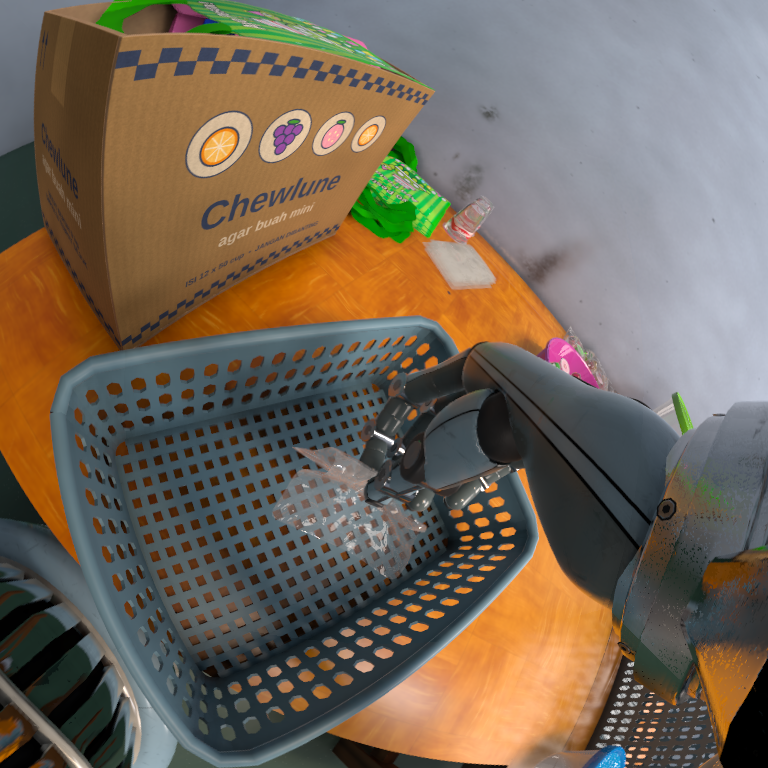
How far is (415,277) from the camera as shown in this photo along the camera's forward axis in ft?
1.595

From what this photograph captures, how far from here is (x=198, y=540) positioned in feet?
0.648

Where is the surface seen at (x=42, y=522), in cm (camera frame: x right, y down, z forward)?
(-66.1, 26.8, 35.0)

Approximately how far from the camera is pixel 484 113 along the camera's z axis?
0.540 metres

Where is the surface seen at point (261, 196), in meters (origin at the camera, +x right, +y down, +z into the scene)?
(-0.097, -0.149, 0.221)

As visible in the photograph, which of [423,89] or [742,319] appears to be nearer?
[423,89]

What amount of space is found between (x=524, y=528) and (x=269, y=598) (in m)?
0.216

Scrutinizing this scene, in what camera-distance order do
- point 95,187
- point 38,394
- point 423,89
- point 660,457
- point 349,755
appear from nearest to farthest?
1. point 660,457
2. point 95,187
3. point 38,394
4. point 423,89
5. point 349,755

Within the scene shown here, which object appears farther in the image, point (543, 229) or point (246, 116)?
point (543, 229)

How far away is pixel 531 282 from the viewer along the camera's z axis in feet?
2.450

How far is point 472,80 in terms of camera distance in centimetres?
49.6

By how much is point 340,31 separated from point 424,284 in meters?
0.783

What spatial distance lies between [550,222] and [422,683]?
849 mm

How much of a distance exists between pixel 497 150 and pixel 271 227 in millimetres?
609

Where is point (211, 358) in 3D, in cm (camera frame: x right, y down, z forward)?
(-10.3, -1.5, 17.9)

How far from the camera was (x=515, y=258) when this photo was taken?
0.731 metres

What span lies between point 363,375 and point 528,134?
66.6cm

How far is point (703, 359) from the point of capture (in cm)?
58.1

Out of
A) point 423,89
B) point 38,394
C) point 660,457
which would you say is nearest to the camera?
point 660,457

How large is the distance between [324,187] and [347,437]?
250 millimetres

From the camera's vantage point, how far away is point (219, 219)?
0.662 ft

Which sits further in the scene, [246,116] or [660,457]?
[246,116]

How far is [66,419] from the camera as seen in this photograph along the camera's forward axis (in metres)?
0.113
